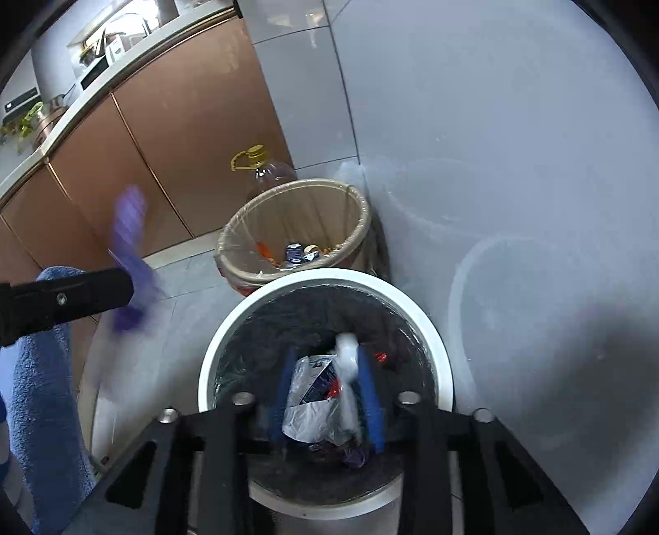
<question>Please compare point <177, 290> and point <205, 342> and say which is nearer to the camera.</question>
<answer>Comparing how far point <177, 290> and point <205, 342> are from the camera, the nearer is point <205, 342>.</answer>
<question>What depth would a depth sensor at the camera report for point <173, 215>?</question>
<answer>Relative to the camera, point <173, 215> sits at a depth of 29.6 inches.</answer>
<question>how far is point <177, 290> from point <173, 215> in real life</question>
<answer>Point <173, 215> and point <177, 290> sit about 10.9 inches from each other.</answer>
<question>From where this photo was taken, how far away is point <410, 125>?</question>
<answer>Seen from the camera, point <410, 125> lies at a depth of 6.6 inches.</answer>
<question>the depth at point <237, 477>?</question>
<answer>The distance between the camera and point <237, 477> comes out to 1.7 inches.</answer>
